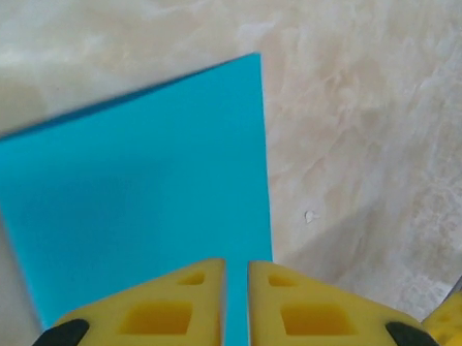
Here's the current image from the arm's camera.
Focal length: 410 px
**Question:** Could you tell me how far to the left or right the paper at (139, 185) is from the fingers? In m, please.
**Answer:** left by 0.030 m

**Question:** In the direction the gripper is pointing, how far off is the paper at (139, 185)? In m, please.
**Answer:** 0.035 m

